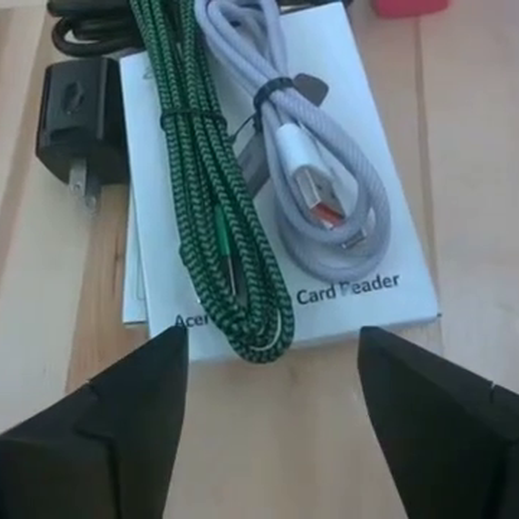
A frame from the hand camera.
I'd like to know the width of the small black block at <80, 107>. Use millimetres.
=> 31 mm
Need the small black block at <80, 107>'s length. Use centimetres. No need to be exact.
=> 5 cm
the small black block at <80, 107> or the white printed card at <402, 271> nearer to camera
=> The white printed card
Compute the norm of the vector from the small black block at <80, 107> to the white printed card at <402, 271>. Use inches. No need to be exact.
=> 5 in
